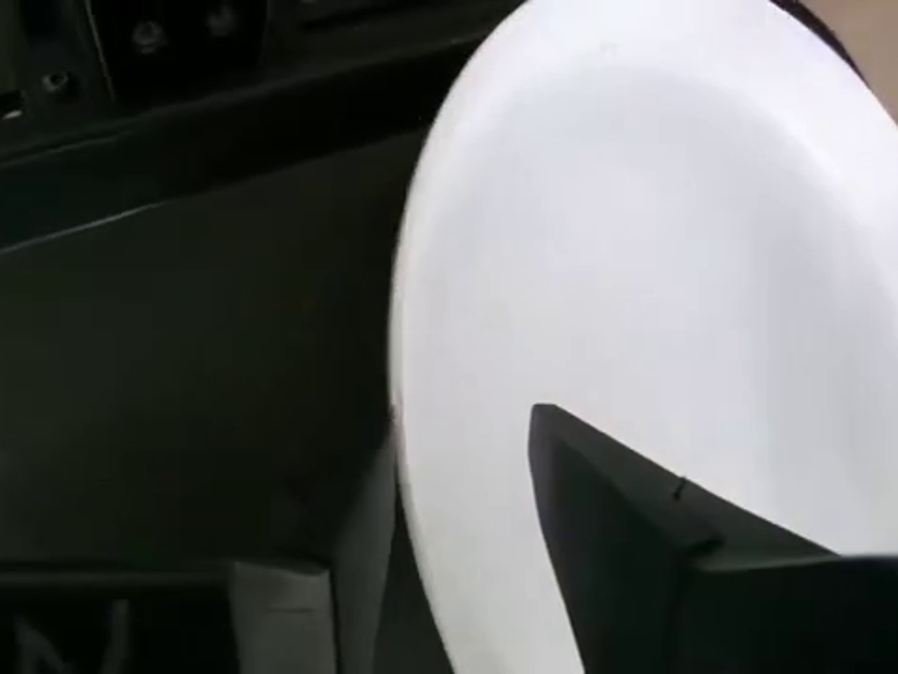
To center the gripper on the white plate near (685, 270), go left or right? right
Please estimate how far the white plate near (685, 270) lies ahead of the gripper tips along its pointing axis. 8cm
